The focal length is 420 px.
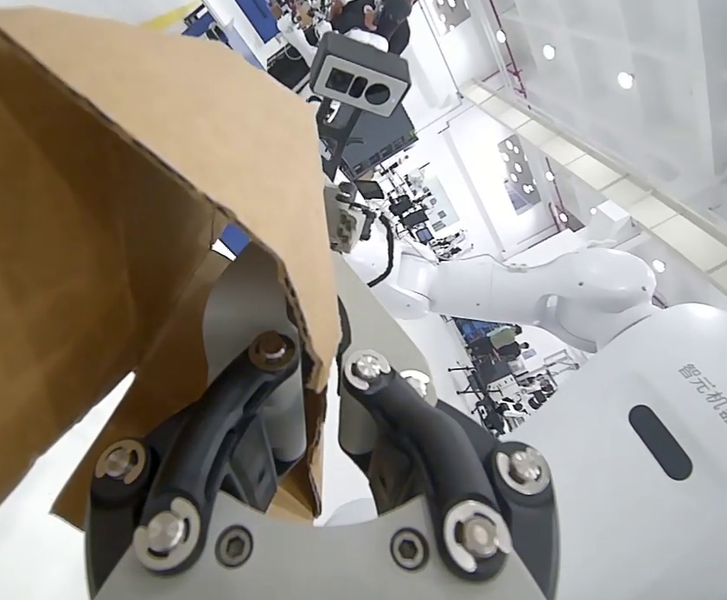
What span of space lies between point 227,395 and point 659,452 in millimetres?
423

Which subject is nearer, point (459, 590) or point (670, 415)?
point (459, 590)

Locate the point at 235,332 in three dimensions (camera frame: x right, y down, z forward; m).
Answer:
(-0.030, 0.008, 0.097)

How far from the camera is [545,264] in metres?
0.642

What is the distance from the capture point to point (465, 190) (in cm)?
718.7

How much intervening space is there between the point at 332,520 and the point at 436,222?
702.2cm

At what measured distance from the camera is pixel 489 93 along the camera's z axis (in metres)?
7.453

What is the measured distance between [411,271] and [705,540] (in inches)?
18.45

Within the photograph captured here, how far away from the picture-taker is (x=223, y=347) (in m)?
0.096

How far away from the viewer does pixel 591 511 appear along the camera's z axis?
402mm

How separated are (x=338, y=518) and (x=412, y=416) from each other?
592mm

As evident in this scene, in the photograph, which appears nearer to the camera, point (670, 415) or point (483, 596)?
point (483, 596)

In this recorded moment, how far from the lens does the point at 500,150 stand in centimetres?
696.7

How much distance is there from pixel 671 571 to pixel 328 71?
0.463 m

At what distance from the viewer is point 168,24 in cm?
294.3

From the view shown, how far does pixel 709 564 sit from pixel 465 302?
429mm

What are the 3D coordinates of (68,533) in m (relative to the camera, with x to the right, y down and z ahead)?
(-0.222, 0.179, 0.297)

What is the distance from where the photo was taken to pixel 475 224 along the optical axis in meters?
7.395

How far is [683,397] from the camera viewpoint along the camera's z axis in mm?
382

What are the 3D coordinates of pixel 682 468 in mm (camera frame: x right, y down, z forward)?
(261, 137, 363)
